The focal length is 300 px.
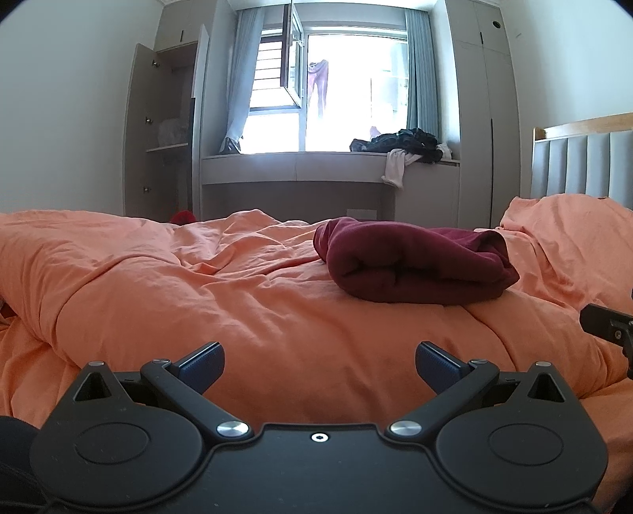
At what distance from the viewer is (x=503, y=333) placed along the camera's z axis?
27.0 centimetres

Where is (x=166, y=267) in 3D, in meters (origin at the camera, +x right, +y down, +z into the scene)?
(-0.182, -0.008, 0.314)

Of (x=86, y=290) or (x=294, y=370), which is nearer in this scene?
(x=294, y=370)

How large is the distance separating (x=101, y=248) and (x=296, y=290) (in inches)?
19.68

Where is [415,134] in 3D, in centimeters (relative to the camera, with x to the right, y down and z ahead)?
(66.0, -99.0, 185.3)

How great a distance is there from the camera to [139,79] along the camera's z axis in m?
1.595

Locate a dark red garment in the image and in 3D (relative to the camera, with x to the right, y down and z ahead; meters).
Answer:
(415,265), at (0.091, -0.009, 0.278)

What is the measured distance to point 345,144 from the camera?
2.572 meters

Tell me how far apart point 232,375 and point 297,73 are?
2.826 meters

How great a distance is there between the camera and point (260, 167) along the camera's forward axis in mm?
1918

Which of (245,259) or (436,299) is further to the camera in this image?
(245,259)

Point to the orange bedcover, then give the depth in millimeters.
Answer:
(197, 285), 311 millimeters

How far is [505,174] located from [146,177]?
2.795m

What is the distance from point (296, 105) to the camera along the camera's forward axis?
2.320 m

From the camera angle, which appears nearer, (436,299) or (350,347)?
(350,347)

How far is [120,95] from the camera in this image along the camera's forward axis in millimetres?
1466

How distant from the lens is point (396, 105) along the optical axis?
2.455m

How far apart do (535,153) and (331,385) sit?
182.9 cm

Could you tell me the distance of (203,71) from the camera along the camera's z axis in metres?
1.663
